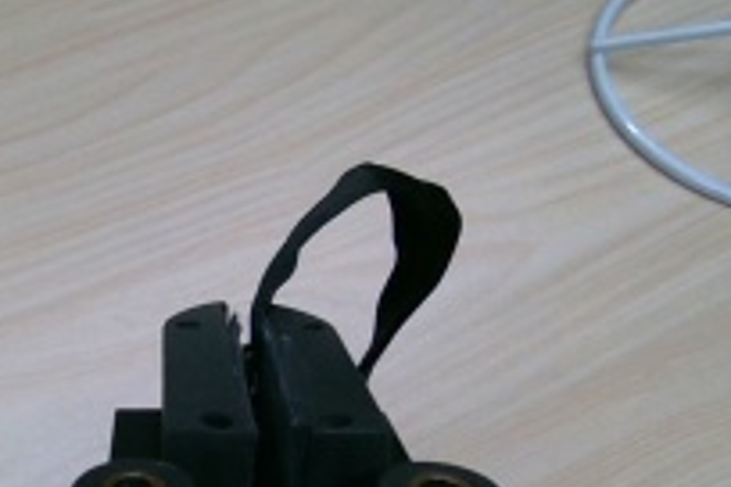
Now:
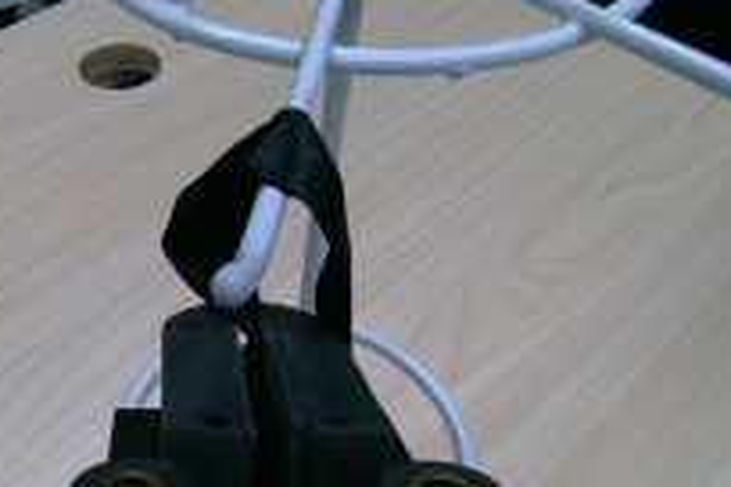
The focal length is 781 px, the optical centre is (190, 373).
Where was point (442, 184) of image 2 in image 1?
out of view
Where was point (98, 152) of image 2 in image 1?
out of view
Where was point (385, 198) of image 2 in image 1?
out of view
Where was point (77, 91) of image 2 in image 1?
out of view
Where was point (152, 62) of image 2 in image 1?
out of view
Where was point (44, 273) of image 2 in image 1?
out of view
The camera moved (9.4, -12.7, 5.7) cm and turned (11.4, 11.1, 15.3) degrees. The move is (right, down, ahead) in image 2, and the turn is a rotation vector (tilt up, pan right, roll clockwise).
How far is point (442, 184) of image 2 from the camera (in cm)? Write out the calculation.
Same point in image 1: out of view, so can't triangulate
Estimated depth ≈ 40.0 cm
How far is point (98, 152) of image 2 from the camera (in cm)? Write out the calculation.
Same point in image 1: out of view, so can't triangulate
Estimated depth ≈ 42.0 cm
